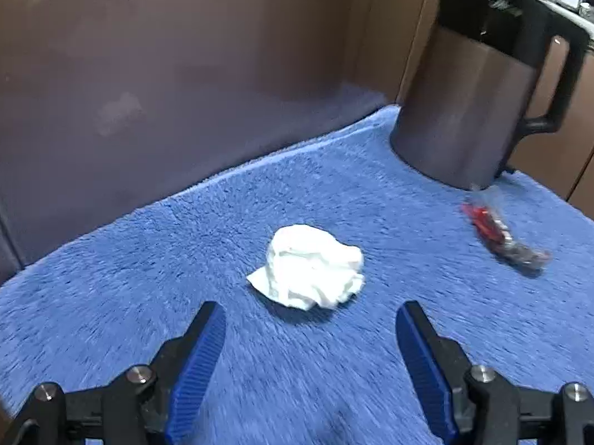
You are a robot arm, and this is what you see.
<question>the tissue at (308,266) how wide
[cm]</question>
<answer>About 6.3 centimeters.</answer>
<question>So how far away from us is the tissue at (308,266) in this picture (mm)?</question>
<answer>About 205 millimeters.</answer>
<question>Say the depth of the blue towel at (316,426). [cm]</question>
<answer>About 15.2 centimeters.</answer>
